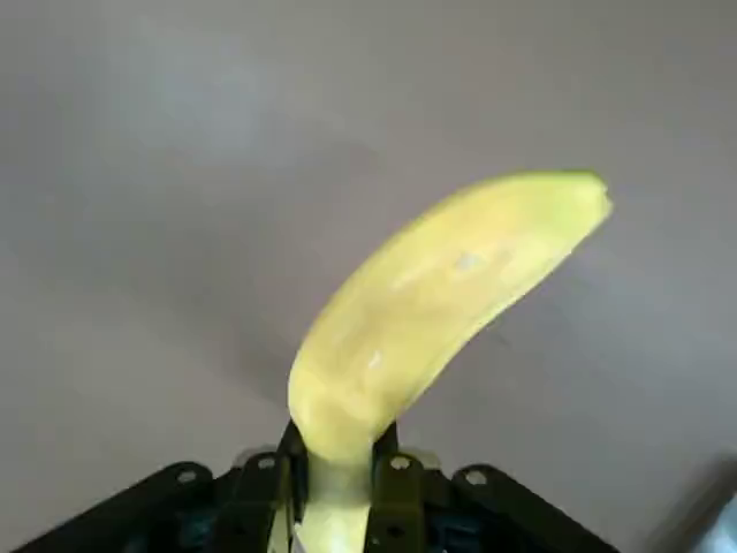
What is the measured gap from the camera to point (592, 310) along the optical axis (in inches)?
10.30

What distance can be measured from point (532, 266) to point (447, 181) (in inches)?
5.61

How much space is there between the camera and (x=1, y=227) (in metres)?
0.262

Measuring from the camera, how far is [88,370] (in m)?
0.275

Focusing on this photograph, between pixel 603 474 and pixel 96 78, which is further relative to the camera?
pixel 603 474

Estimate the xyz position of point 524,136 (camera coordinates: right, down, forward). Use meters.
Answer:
(0.086, -0.081, 0.247)

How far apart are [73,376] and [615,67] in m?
0.365

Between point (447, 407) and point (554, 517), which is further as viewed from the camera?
point (447, 407)

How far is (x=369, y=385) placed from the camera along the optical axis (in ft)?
0.395

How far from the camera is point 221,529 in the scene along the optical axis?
0.257ft

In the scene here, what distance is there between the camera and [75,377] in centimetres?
27.6

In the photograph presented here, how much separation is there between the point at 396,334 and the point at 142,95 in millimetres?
221

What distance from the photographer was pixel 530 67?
0.241m

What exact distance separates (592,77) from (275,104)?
0.571 ft

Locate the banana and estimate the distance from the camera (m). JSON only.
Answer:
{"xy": [443, 300], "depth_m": 0.118}

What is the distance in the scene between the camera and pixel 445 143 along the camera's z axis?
24.9 cm

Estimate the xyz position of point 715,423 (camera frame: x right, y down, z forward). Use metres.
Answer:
(0.211, 0.086, 0.271)

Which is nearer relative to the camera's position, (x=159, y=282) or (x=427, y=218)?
(x=427, y=218)
